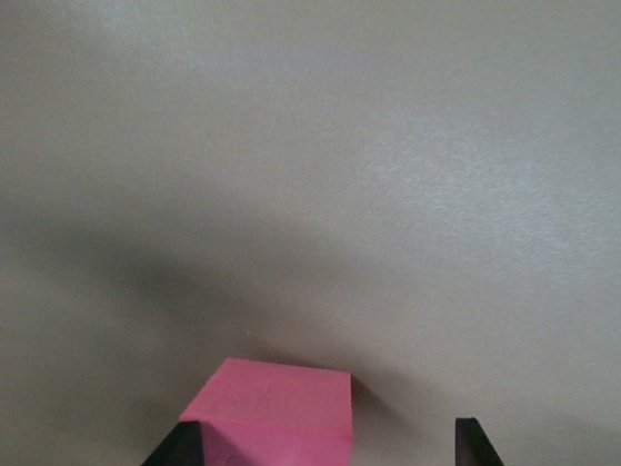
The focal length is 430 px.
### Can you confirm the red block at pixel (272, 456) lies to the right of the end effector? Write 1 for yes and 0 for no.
0

